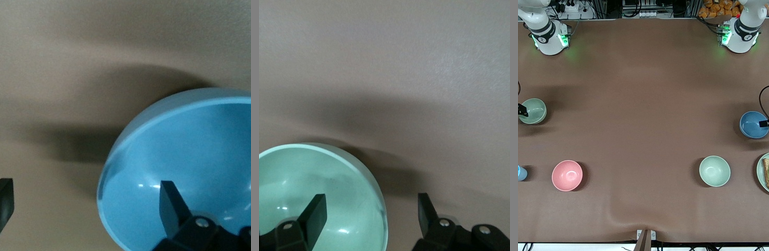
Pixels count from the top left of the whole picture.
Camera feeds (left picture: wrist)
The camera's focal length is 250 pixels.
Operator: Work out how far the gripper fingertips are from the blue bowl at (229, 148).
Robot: 11.1 cm
